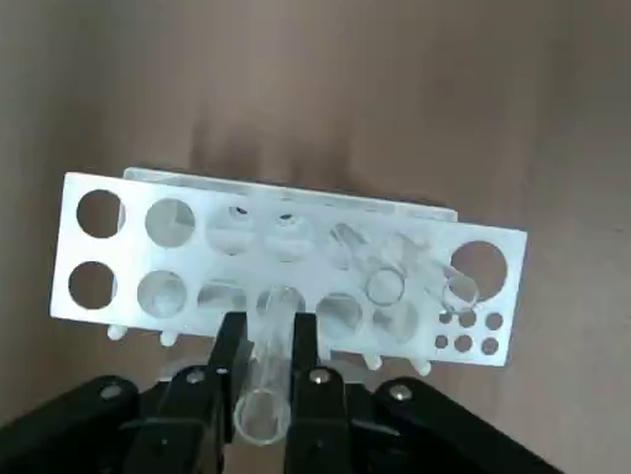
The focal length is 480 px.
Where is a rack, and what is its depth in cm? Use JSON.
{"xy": [163, 222], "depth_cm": 22.8}
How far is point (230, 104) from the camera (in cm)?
31.9
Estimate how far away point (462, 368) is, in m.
0.34
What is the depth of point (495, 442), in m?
0.09
